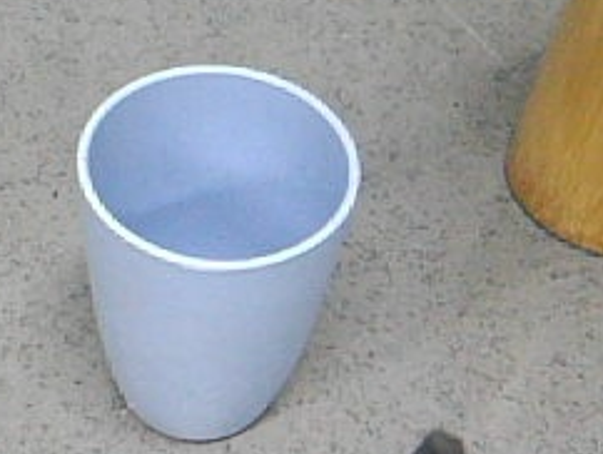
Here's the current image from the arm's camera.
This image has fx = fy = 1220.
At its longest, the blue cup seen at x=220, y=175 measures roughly 11 centimetres.
